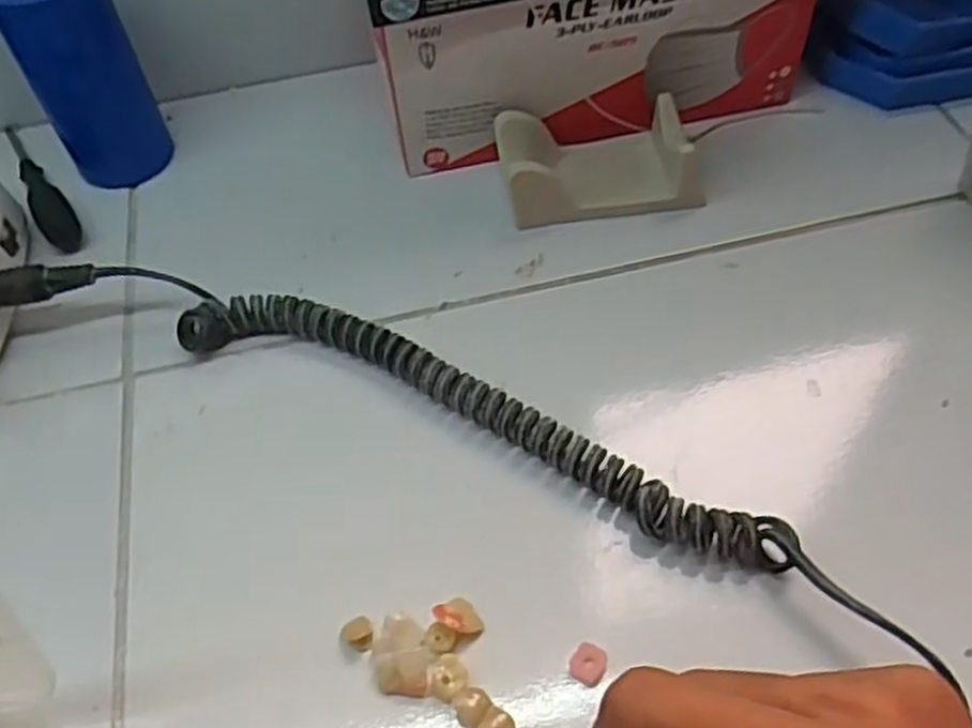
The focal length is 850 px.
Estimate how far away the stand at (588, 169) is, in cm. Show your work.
Opposite edges: (501, 171), (695, 147)
True size ≈ 9.2 cm
Size in the image = √((695 − 501)² + (171 − 147)²) = 195 px
Depth = focal length × true size ÷ size in the image = 850 × 9.2 ÷ 195 = 40.1 cm
